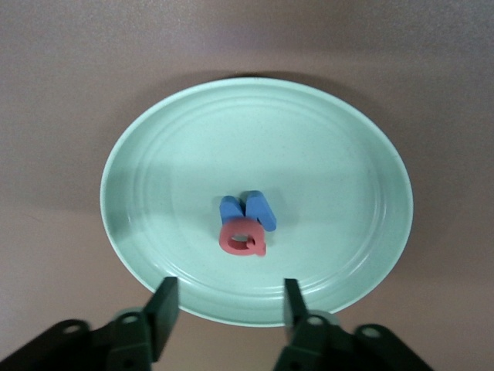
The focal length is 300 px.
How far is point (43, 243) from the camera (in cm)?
25.1
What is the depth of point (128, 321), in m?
0.112
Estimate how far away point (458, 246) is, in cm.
22.8
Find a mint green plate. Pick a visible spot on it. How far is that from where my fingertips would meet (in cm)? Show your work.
Where the fingertips would meet: pixel (230, 302), depth ≈ 16.4 cm
Mint green plate: pixel (283, 139), depth ≈ 18.5 cm
Ahead = object depth - fingertip depth = 18.5 - 16.4 = 2.1 cm
Right of the fingertips ≈ 3.1 cm
Down from the fingertips ≈ -9.3 cm
Distance = sqrt(ahead^2 + right^2 + down^2) = sqrt(2.1^2 + 3.1^2 + (-9.3)^2) = 10.0 cm
